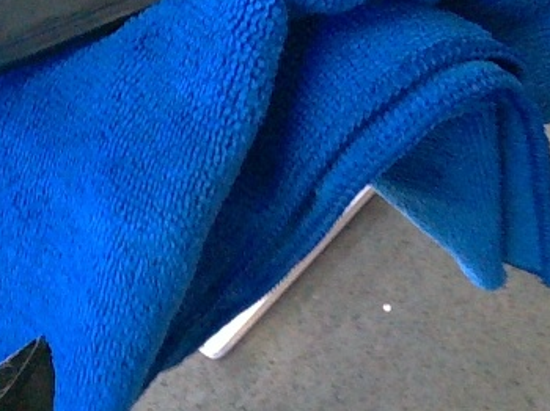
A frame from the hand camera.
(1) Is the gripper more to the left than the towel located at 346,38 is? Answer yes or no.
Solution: Yes.
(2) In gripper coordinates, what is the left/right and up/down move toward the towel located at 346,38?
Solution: Right 0.5 in and up 1.4 in.
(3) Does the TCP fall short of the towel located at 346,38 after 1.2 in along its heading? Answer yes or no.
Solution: Yes.
